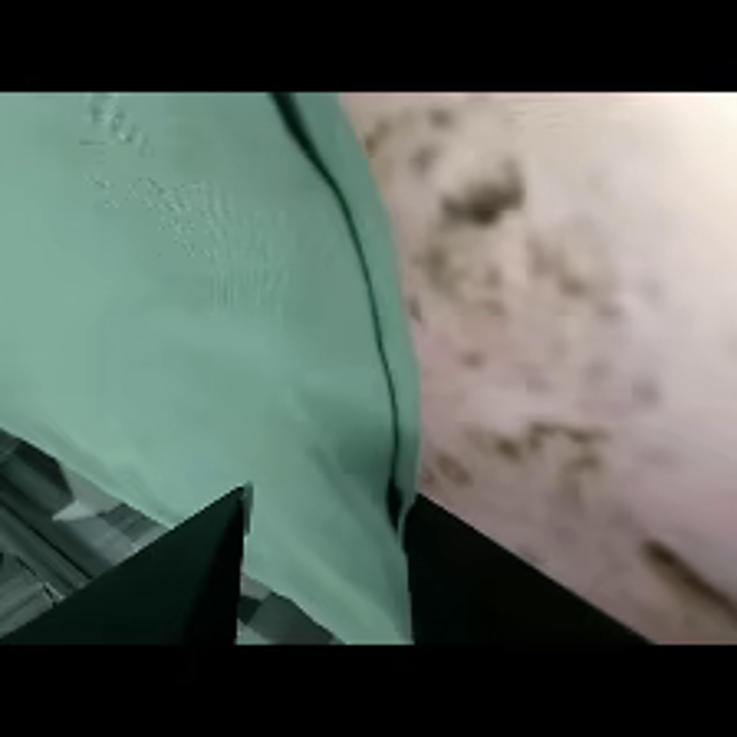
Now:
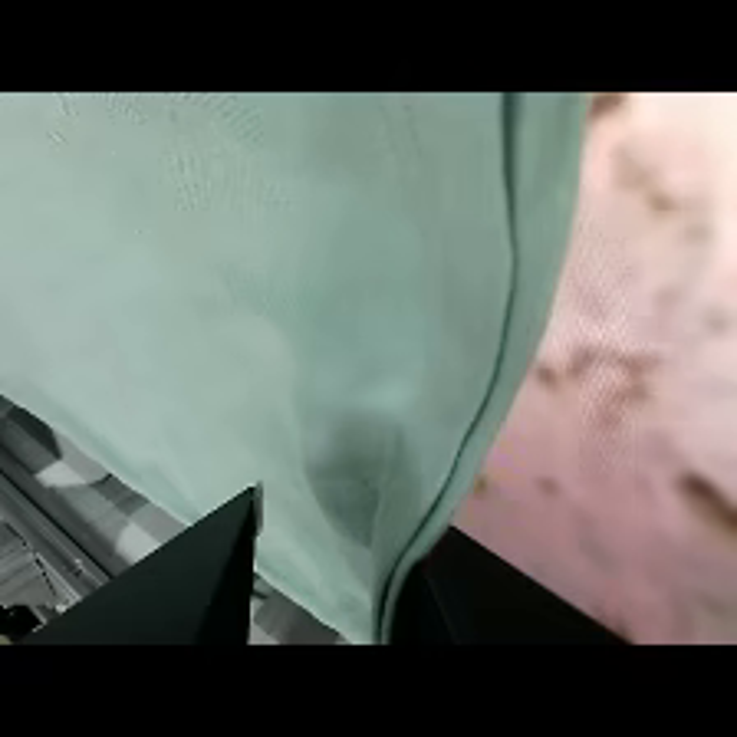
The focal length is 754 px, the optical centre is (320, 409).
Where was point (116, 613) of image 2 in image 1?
on the gripper
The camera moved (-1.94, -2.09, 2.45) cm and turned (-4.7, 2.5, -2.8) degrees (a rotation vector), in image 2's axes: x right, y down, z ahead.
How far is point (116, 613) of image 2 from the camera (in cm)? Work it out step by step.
Same point in image 1: it moves with the camera, so can't triangulate
Estimated depth ≈ 14.4 cm
